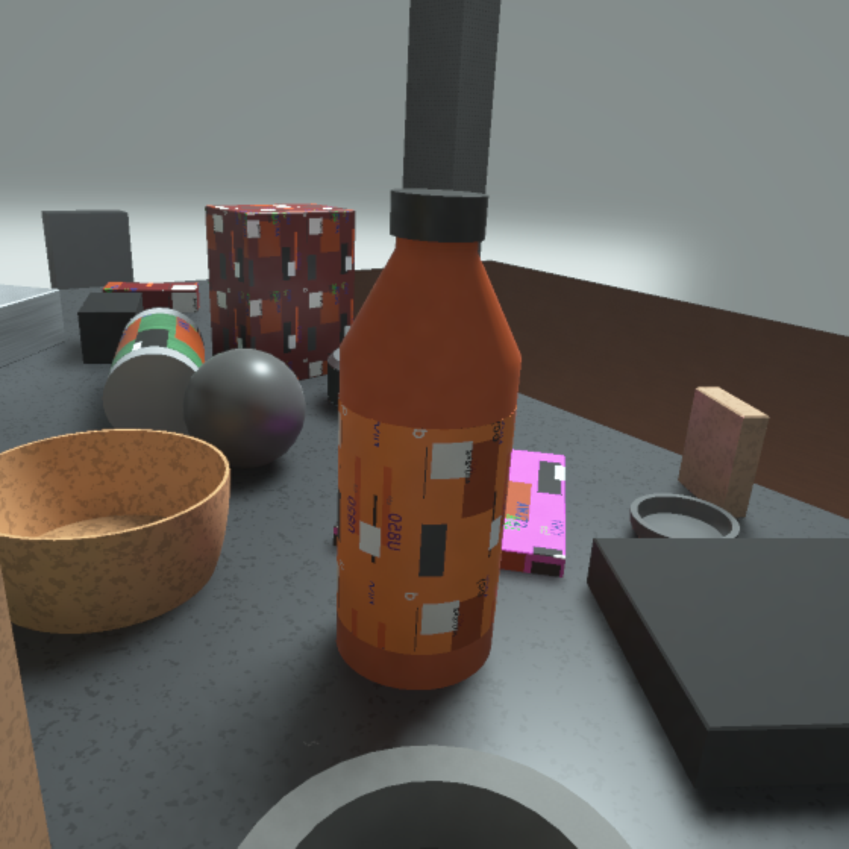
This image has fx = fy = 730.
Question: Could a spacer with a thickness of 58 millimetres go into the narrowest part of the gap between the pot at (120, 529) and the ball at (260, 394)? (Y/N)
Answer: N

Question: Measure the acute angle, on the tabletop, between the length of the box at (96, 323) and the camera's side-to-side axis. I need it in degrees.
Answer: 74°

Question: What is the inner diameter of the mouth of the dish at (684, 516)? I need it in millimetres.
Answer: 45 millimetres

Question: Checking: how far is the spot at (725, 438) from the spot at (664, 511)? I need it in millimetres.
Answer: 49 millimetres

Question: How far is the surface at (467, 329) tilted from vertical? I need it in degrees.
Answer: 28°

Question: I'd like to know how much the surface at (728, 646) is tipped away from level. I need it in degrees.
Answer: 0°

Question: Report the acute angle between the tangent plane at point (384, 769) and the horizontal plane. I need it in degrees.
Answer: 0°

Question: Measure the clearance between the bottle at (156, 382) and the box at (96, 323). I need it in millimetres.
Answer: 9 millimetres

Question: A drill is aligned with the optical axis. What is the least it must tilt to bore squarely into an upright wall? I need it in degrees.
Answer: 21°

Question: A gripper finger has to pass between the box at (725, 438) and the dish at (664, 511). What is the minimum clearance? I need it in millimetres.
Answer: 11 millimetres

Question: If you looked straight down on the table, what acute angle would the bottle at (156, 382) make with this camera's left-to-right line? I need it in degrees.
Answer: 74°

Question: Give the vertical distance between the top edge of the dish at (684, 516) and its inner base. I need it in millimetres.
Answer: 9 millimetres

